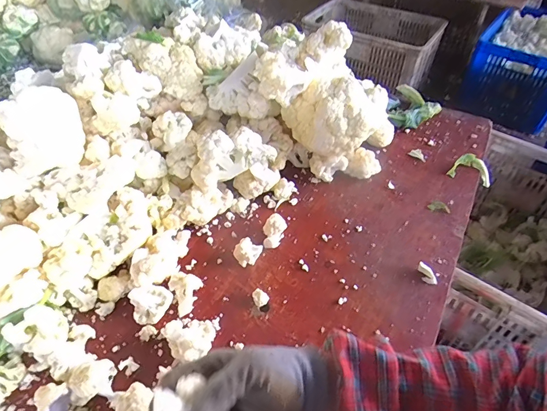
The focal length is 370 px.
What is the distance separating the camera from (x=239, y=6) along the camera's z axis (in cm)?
168.2

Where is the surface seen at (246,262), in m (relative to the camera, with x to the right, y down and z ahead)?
(-0.043, 0.091, 0.596)

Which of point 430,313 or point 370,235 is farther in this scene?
point 370,235

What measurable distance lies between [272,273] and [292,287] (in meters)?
0.039

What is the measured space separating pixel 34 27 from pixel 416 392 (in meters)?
2.051

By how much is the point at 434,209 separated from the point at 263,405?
1.663 ft

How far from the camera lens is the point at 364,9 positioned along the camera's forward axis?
1.438 m

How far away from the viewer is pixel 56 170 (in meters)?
0.545

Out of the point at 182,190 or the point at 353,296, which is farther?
the point at 182,190

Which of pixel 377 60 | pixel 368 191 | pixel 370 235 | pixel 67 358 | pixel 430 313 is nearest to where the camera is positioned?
pixel 67 358

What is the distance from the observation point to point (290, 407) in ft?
1.045

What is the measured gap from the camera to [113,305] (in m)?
0.543

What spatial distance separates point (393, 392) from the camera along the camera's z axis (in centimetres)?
31.6

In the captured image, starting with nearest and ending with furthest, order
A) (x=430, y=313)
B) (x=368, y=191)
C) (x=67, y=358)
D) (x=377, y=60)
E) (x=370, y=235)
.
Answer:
(x=67, y=358)
(x=430, y=313)
(x=370, y=235)
(x=368, y=191)
(x=377, y=60)

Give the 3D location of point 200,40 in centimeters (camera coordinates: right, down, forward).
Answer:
(-12.2, -27.6, 62.6)

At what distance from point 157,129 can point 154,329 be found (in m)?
0.321

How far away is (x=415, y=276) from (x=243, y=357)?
15.01 inches

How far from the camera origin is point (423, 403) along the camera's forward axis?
0.317 m

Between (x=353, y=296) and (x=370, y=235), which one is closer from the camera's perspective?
(x=353, y=296)

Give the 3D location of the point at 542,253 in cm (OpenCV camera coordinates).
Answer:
(68.3, 12.1, 95.1)

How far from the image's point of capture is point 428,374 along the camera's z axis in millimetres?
322

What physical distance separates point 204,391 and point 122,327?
0.286 m

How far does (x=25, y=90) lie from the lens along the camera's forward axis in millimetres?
484
